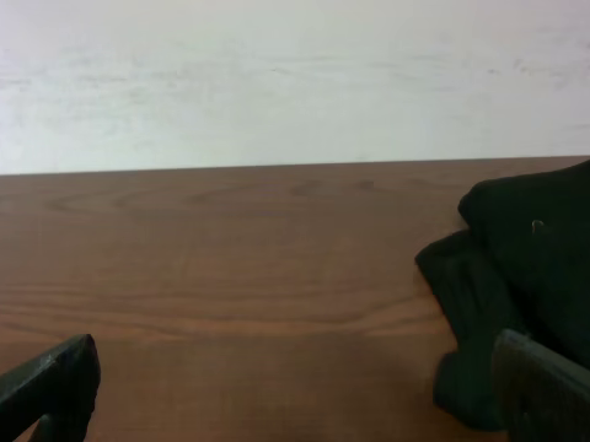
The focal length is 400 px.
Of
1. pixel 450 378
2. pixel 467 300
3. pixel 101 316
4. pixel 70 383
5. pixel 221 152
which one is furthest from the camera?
pixel 221 152

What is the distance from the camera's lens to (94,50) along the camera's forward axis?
53.4 cm

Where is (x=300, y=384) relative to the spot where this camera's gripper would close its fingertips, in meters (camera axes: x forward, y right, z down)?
(0.188, 0.005, 0.082)

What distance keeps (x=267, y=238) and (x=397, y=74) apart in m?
0.30

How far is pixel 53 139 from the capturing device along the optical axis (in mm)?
598

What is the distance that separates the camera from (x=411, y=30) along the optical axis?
518 millimetres

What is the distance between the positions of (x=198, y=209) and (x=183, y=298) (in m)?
0.17

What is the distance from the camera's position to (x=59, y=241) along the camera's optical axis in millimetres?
452

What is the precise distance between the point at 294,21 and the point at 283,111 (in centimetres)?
11.8

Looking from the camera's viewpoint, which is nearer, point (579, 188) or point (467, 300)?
point (467, 300)

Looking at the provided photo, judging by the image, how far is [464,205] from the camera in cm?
41.1

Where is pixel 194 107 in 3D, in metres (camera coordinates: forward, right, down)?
(0.572, -0.144, -0.164)

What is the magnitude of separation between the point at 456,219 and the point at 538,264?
6.63 inches

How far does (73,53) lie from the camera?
53.6 centimetres

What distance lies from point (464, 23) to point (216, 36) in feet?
1.06

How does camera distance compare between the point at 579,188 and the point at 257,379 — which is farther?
the point at 579,188

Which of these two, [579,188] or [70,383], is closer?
[70,383]

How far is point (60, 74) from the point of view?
55.0 centimetres

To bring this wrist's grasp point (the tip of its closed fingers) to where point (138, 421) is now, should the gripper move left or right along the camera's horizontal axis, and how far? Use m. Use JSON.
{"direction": "left", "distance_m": 0.103}

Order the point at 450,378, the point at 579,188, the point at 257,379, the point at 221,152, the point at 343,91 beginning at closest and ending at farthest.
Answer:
the point at 450,378 → the point at 257,379 → the point at 579,188 → the point at 343,91 → the point at 221,152

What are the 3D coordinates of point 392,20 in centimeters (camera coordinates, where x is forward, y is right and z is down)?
(51.2, 12.6, -26.0)

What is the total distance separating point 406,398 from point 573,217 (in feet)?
0.70

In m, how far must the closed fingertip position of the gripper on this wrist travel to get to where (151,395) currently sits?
0.23

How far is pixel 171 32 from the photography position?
1.716ft

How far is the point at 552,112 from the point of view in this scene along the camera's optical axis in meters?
0.57

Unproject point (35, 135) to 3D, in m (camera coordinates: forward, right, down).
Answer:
(0.595, -0.394, -0.130)

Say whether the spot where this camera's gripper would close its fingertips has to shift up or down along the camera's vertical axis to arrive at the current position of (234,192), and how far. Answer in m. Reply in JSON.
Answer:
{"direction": "up", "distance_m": 0.074}
